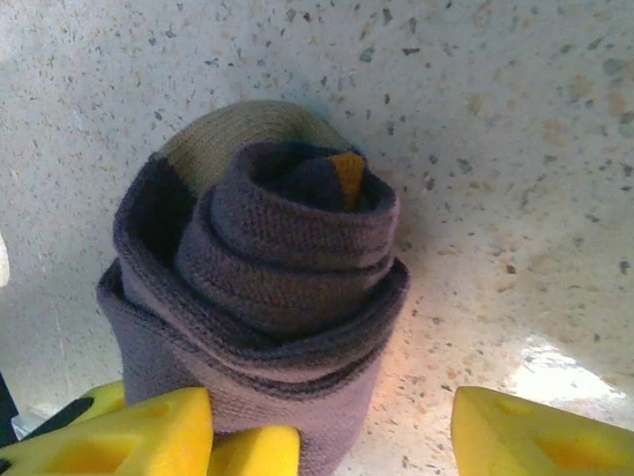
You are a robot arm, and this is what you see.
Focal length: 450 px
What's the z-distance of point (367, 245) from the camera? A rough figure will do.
Approx. 89 mm

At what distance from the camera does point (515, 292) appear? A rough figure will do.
Approx. 103 mm

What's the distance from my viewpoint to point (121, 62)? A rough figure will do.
Approx. 181 mm

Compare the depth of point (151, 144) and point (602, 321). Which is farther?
Point (151, 144)

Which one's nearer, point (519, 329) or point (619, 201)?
Point (619, 201)

